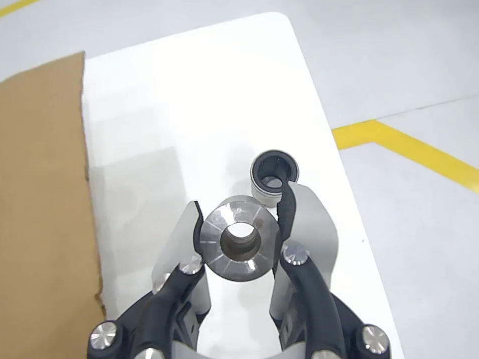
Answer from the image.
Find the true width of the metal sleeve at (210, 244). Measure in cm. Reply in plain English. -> It's about 3.5 cm across.
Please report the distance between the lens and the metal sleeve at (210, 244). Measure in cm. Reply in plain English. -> Estimated at 10.3 cm.
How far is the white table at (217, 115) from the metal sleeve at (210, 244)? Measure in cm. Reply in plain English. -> The distance is about 28.7 cm.
